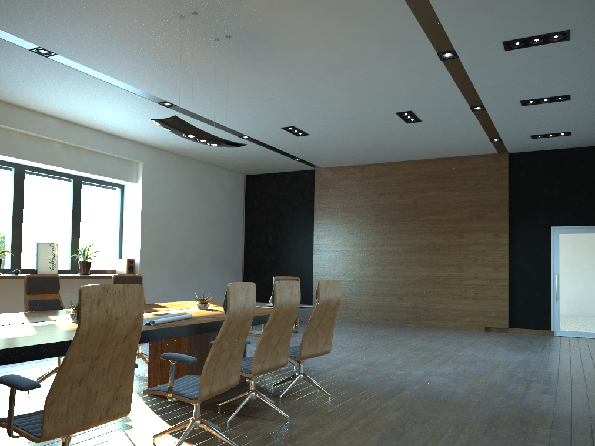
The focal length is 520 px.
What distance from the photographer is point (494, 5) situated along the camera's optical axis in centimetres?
498

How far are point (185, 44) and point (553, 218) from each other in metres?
8.00

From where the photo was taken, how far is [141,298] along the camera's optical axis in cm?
274

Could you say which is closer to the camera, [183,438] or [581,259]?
[183,438]

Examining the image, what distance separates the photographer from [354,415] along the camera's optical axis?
14.1 feet

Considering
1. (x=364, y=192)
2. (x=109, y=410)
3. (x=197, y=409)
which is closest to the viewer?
(x=109, y=410)

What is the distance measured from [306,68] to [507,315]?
6.89m

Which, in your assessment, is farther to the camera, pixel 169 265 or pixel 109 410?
pixel 169 265

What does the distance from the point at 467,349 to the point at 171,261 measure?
6.38 m

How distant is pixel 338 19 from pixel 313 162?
6.91 m

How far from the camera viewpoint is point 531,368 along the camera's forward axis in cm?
658

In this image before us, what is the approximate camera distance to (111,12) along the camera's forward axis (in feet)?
17.1

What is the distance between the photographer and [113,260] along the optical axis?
10538 millimetres

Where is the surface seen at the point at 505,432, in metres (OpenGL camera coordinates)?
(1.59, -1.60, -3.90)

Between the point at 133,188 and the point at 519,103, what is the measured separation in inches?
289

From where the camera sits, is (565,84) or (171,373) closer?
(171,373)

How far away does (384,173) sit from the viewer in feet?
39.4

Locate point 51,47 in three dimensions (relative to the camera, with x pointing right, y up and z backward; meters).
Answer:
(-2.83, 2.01, -6.08)

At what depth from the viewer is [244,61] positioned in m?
6.38

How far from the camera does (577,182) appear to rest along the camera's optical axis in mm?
10254

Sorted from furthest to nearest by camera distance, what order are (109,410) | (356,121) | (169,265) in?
1. (169,265)
2. (356,121)
3. (109,410)

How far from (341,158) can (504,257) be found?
4043 millimetres

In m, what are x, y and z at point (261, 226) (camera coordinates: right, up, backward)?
(-0.94, -0.10, -13.57)
